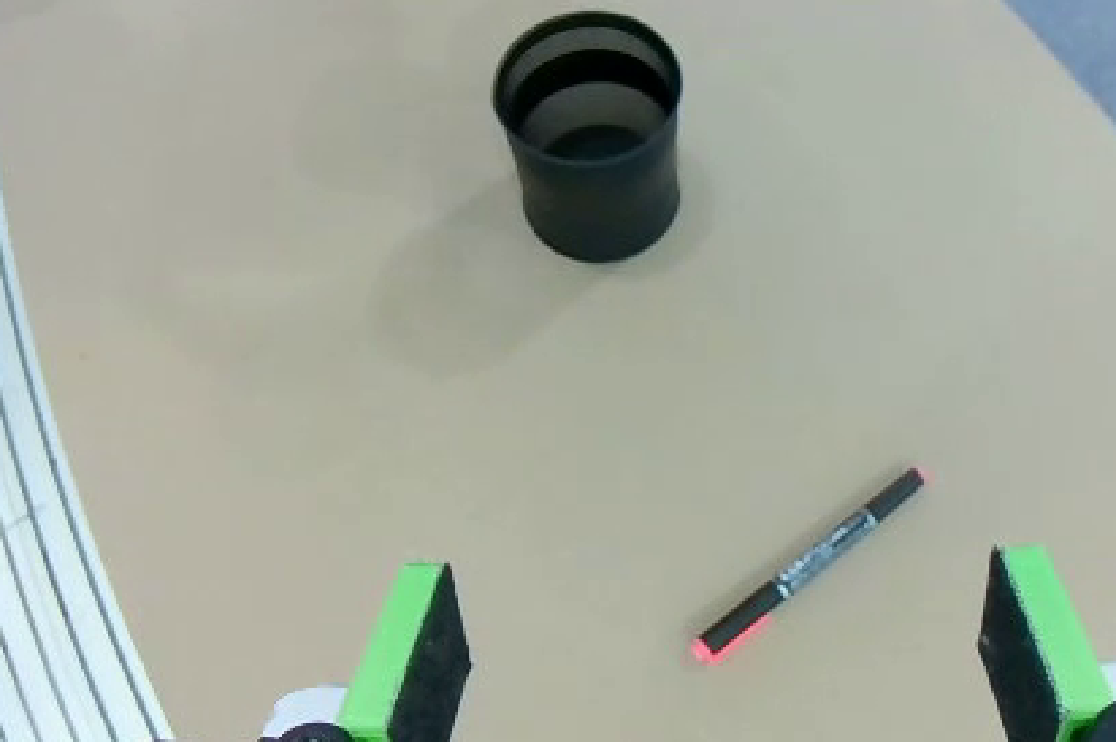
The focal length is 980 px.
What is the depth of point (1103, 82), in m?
1.73
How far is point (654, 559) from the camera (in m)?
0.44
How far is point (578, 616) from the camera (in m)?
0.43
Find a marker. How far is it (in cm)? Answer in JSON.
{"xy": [751, 613], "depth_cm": 42.0}
